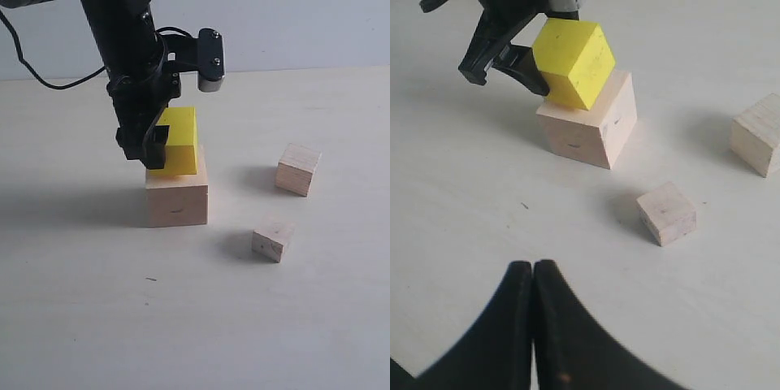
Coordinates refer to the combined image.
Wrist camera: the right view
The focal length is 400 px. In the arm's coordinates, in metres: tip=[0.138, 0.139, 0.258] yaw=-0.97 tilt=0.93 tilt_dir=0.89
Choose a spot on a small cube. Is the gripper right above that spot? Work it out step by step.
Small cube: at (667, 213)
Going straight down, the gripper lands at: (637, 371)
Error right in the image ≈ 0.047 m
Error up in the image ≈ 0.131 m
Image right, in the arm's axes = (cos(yaw), sin(yaw)) = (cos(-0.97), sin(-0.97)) = (0.565, -0.825)
Image up, in the arm's axes = (-sin(yaw), cos(yaw)) = (0.825, 0.565)
Move = error right × image right + error up × image up = 0.047 × (0.565, -0.825) + 0.131 × (0.825, 0.565) = (0.135, 0.035) m
Goal = tip + move = (0.138, 0.139) + (0.135, 0.035) = (0.273, 0.174) m
Length of the move = √(0.135² + 0.035²) = 0.139 m
Lined up (within 0.02 m)? 0.139 ≥ 0.02, so no
